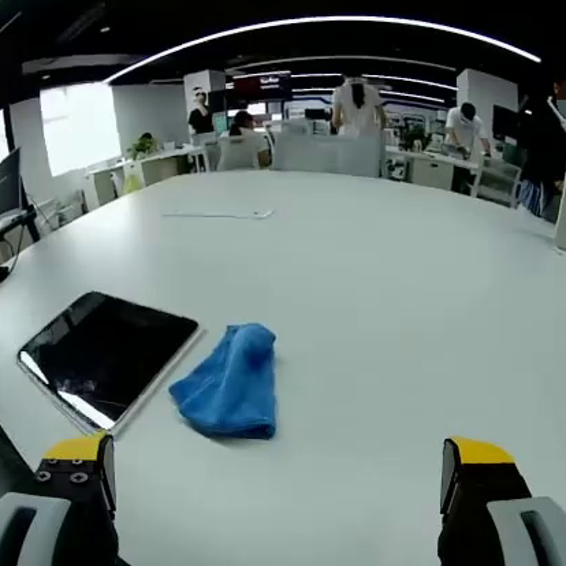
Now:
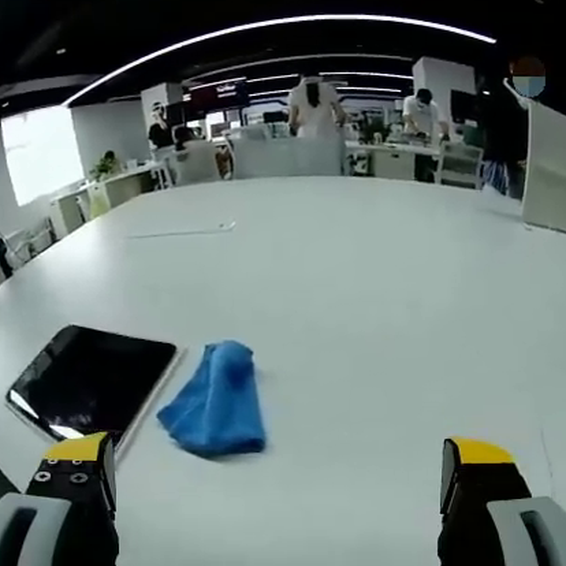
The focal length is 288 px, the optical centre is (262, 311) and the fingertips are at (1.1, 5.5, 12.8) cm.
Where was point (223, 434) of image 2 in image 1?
[234, 416]
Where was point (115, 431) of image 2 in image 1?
[122, 404]
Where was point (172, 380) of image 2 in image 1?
[189, 357]
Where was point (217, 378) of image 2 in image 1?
[235, 359]
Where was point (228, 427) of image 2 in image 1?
[240, 409]
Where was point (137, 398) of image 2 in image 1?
[150, 371]
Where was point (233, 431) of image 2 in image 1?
[244, 414]
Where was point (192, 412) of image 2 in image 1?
[204, 390]
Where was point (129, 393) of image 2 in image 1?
[143, 365]
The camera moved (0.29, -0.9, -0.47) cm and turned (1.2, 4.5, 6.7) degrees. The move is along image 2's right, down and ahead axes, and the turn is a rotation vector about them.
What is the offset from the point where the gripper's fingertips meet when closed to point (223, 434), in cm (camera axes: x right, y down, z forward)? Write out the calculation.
In image 1: (234, 416)
Lens distortion: small
Without the rotation = (234, 416) rotated by (-1.2, -4.5, -6.7) degrees = (224, 428)
Parallax in y = 428 - 434 = -6 px, too small to triangulate
Depth ≈ 19.9 cm
Right of the camera ≈ -2.9 cm
Down from the camera ≈ 9.1 cm
From the fingertips = (right, down, depth) - fingertips = (-2.9, 9.1, 19.9) - (1.1, 5.5, 12.8) = (-4.0, 3.6, 7.1) cm
Between the fingers? no
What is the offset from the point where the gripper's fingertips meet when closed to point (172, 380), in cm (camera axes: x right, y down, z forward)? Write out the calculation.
In image 1: (189, 357)
Lens distortion: small
Without the rotation = (189, 357) rotated by (-1.2, -4.5, -6.7) degrees = (171, 374)
Parallax in y = 374 - 380 = -6 px, too small to triangulate
Depth ≈ 26.3 cm
Right of the camera ≈ -8.6 cm
Down from the camera ≈ 6.7 cm
From the fingertips = (right, down, depth) - fingertips = (-8.6, 6.7, 26.3) - (1.1, 5.5, 12.8) = (-9.7, 1.2, 13.5) cm
Between the fingers? no
